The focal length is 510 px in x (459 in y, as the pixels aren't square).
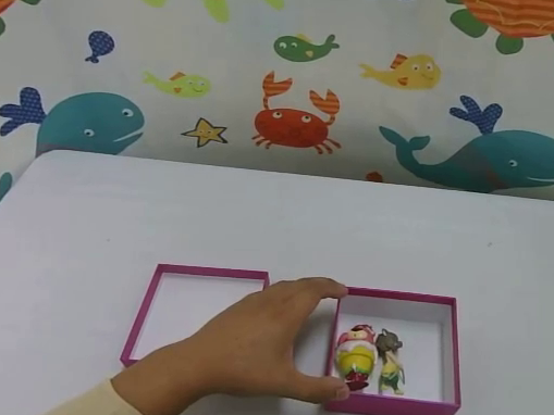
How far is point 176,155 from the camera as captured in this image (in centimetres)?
82.5

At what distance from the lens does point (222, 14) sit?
65.3 centimetres

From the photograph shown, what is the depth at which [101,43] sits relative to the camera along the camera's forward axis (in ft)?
2.224

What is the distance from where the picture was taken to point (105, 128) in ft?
2.548

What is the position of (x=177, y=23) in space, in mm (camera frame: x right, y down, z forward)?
(-124, -260, 668)

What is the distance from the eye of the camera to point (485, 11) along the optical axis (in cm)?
54.3

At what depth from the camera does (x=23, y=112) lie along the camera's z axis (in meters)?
0.700

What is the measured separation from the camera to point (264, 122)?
0.787 m

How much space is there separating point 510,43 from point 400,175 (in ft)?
0.988

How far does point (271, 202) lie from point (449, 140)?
276mm

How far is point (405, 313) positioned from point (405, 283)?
0.050 m

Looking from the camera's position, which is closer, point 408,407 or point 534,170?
point 408,407

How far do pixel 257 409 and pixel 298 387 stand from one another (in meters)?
0.092

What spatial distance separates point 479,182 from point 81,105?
23.27 inches

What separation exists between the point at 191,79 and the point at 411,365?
1.664 feet

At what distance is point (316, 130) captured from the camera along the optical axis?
780mm

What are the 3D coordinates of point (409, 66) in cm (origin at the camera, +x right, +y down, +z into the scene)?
(17.4, -20.5, 65.1)

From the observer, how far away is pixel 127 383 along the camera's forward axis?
394 mm

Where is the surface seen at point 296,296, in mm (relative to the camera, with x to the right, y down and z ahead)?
(18, 87, 451)
